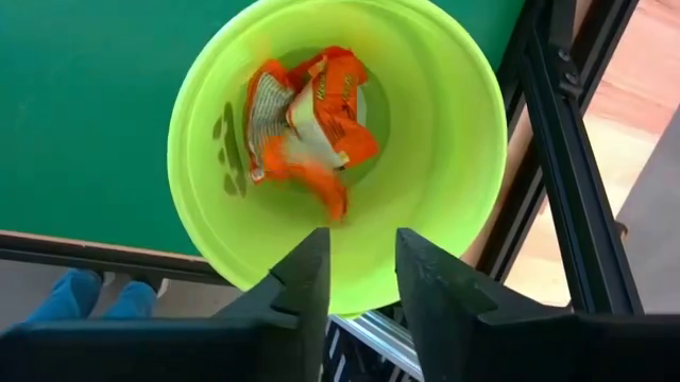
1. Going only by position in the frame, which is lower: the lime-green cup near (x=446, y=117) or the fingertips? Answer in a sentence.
The fingertips are lower in the frame.
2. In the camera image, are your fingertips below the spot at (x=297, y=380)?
No.
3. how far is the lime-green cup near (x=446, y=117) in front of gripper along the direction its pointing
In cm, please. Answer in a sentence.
In the pointing direction, the distance still to close between the jaws and the lime-green cup near (x=446, y=117) is 9.0cm.
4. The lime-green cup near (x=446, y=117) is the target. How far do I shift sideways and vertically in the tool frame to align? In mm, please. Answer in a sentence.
The alignment correction needed for the lime-green cup near (x=446, y=117) in the gripper frame is 47mm to the right and 27mm up.
